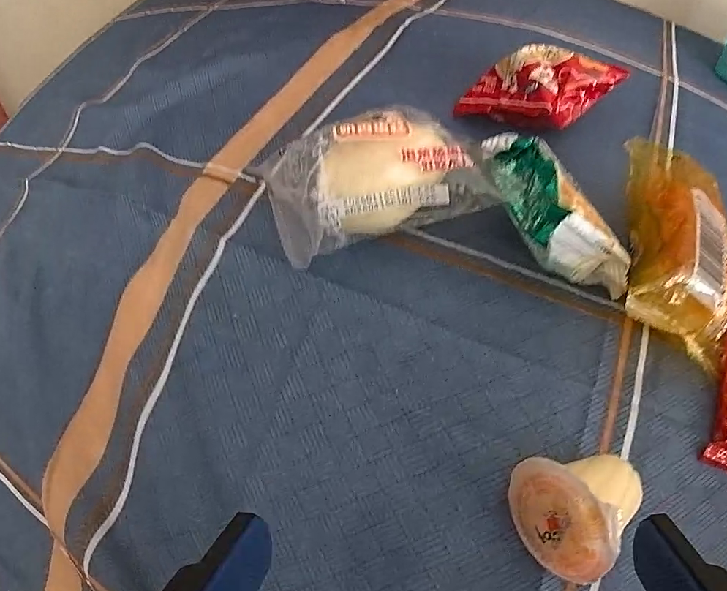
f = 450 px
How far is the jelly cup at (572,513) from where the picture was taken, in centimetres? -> 11.4 cm
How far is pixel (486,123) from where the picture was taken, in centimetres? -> 24.2 cm
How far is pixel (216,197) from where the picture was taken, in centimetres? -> 23.3 cm
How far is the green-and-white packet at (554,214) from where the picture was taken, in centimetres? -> 14.6 cm
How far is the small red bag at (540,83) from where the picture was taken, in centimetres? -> 20.0 cm
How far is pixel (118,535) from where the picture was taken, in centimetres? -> 15.2 cm
